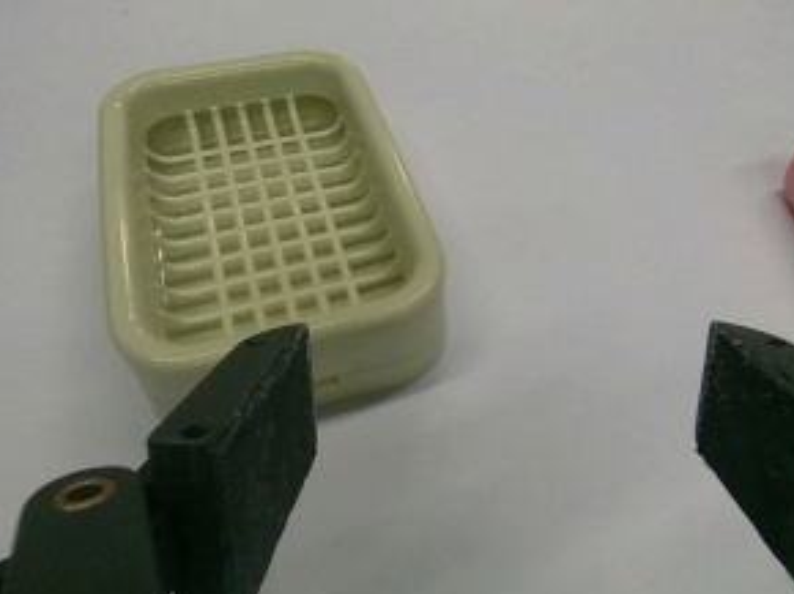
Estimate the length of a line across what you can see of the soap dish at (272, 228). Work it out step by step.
Physical span ≈ 8.6 cm
Edge pixels: (102, 245), (427, 219)
Apparent span = √((427 − 102)² + (245 − 219)²) = 326 px
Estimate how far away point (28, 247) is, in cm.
19.3
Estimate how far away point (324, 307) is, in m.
0.17
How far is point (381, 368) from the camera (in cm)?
16.1
